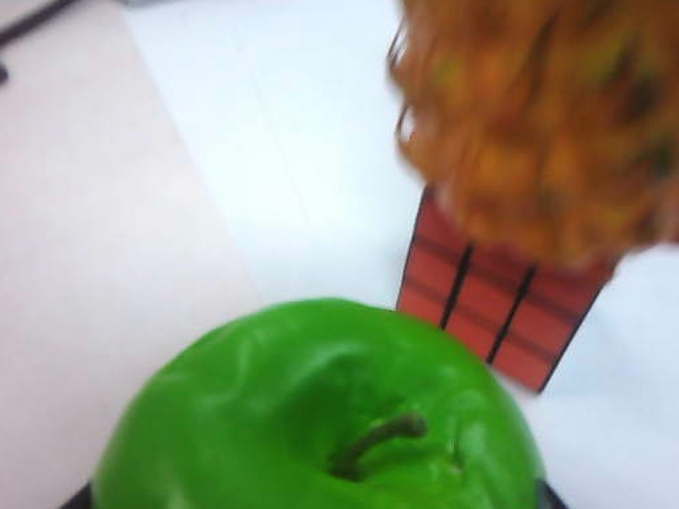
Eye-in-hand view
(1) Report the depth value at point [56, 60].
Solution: 12.3 inches
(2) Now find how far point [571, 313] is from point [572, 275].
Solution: 0.6 inches
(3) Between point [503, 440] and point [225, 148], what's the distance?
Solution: 8.4 inches
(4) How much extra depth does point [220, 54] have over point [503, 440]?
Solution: 9.7 inches
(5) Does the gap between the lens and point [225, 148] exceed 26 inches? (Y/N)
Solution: N
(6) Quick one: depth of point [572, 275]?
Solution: 6.4 inches
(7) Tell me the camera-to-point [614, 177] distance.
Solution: 4.7 inches
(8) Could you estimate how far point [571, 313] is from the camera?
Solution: 6.7 inches
